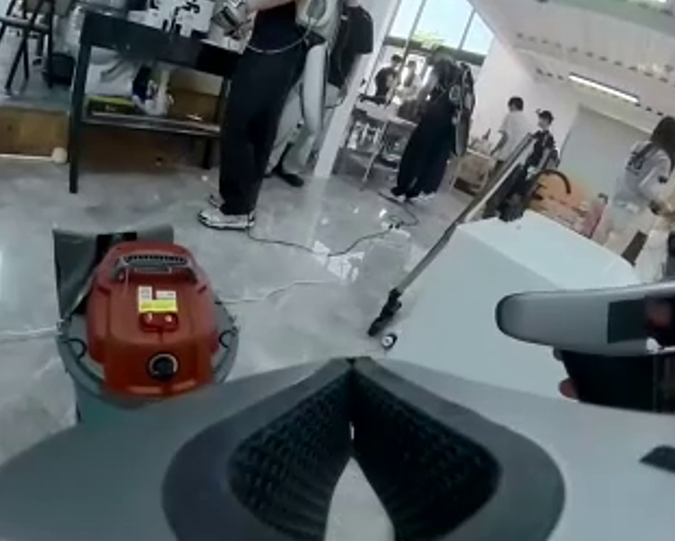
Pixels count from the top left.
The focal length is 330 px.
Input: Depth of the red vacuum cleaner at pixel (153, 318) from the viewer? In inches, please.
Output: Roughly 18.4in from the viewpoint.
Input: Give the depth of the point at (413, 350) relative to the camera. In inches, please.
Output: Maybe 45.8in.
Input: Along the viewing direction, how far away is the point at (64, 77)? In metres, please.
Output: Maybe 1.826m.
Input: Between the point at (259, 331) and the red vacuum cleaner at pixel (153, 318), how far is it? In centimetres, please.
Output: ~68.5cm
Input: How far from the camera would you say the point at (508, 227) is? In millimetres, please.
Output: I'd estimate 1269mm.
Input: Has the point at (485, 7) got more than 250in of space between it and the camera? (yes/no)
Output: No.
